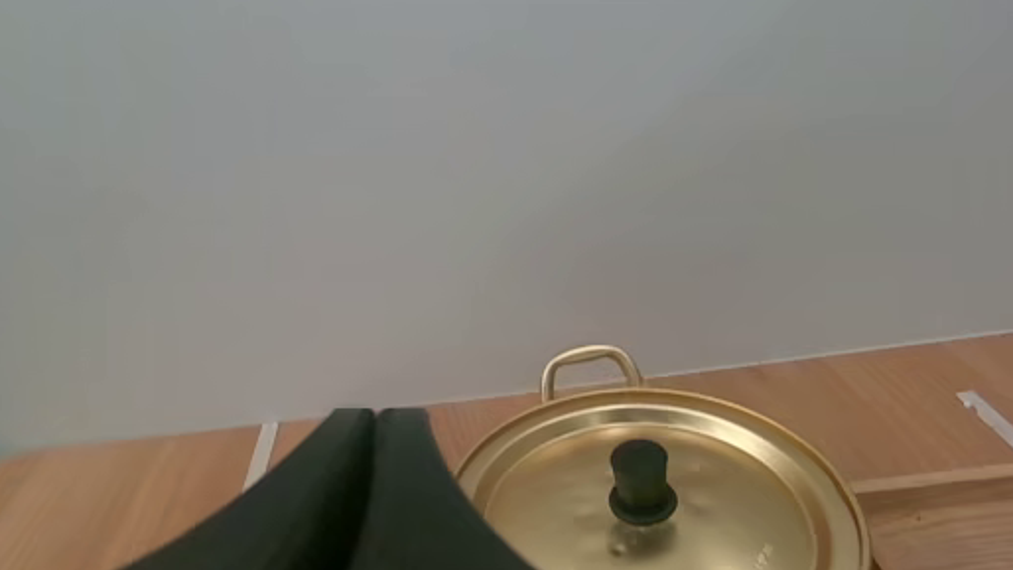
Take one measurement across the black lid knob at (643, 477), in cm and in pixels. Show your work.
Real span ≈ 3.3 cm
Edge pixels: (643, 440), (643, 523)
Span in pixels = 523 - 440 = 83 px
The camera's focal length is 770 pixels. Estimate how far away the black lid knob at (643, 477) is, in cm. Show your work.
Depth = focal length × real span / span in pixels = 770 × 3.3 / 83 = 30.6 cm
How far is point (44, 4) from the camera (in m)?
0.41
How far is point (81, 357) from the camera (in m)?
0.52
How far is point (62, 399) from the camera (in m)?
0.53
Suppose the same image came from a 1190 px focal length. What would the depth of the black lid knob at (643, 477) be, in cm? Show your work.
Depth = focal length × real span / span in pixels = 1190 × 3.3 / 83 = 47.3 cm
